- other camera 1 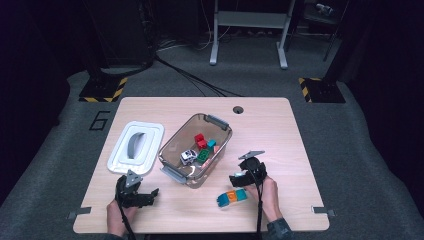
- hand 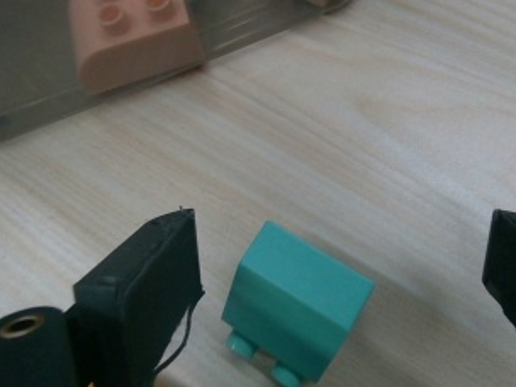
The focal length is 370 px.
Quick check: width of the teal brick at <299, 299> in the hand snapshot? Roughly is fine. Maybe 3 cm.
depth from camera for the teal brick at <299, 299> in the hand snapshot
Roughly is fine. 9 cm.
